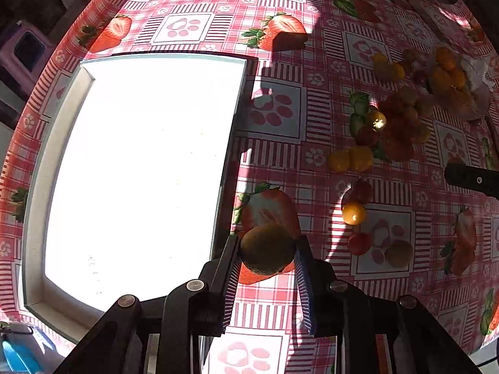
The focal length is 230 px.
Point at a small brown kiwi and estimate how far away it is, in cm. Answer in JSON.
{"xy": [268, 247], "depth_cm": 11.0}
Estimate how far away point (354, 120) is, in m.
0.227
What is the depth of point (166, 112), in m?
0.207
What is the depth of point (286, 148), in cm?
21.3
